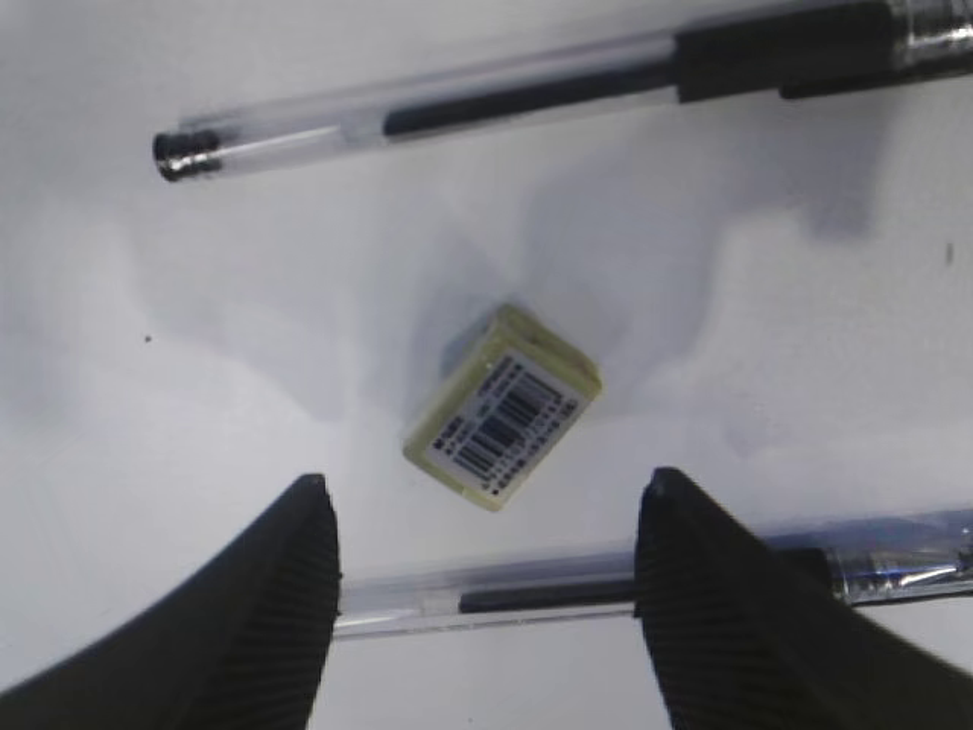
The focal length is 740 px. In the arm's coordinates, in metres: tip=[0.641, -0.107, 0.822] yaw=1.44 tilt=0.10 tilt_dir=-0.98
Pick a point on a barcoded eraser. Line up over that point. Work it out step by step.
Barcoded eraser: pixel (503, 405)
Spot straight below the gripper: (486, 445)
Offset right in the picture: about 0.003 m
Offset up in the picture: about 0.008 m
Picture right, in the arm's axes = (cos(yaw), sin(yaw)) = (cos(1.44), sin(1.44)) = (0.130, 0.991)
Picture up, in the arm's axes = (-sin(yaw), cos(yaw)) = (-0.991, 0.130)
Move = offset right * picture right + offset up * picture up = 0.003 * (0.130, 0.991) + 0.008 * (-0.991, 0.130) = (-0.008, 0.004) m
Goal = tip + move = (0.641, -0.107) + (-0.008, 0.004) = (0.633, -0.103) m
Length of the move = sqrt((-0.008)^2 + 0.004^2) = 0.009 m
Lined up before moving (within 0.02 m)? 0.009 < 0.02, so yes
